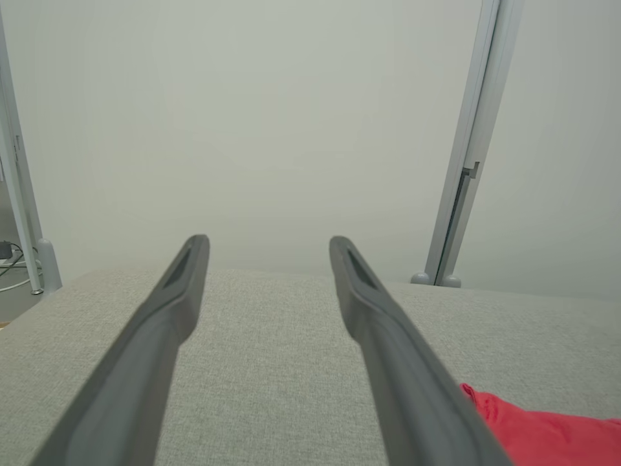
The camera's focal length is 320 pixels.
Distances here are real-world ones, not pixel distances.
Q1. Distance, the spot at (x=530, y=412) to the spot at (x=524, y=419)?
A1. 1.1 centimetres

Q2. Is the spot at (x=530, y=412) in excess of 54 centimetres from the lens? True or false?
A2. False

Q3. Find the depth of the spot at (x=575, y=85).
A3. 62.4 centimetres

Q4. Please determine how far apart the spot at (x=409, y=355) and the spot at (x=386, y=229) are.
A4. 69.9 centimetres

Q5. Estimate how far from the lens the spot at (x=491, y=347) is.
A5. 34.5 centimetres

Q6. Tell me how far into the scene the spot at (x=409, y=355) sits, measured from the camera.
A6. 6.8 centimetres

